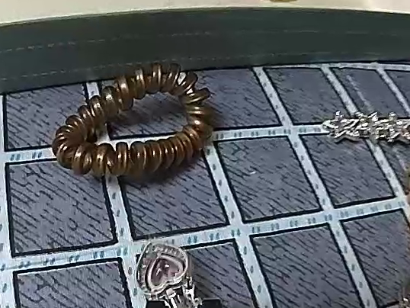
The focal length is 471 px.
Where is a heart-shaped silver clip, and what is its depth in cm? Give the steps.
Pixel: (166, 275)
Edge pixels: (142, 288), (192, 277)
Apparent size = sqrt((192 - 142)^2 + (288 - 277)^2) = 51 px
Physical size: about 1.5 cm
Distance from the camera = focal length * physical size / apparent size = 471 * 1.5 / 51 = 13.9 cm
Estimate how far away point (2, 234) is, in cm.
14.2
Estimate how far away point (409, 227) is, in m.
0.178
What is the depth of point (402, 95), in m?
0.231
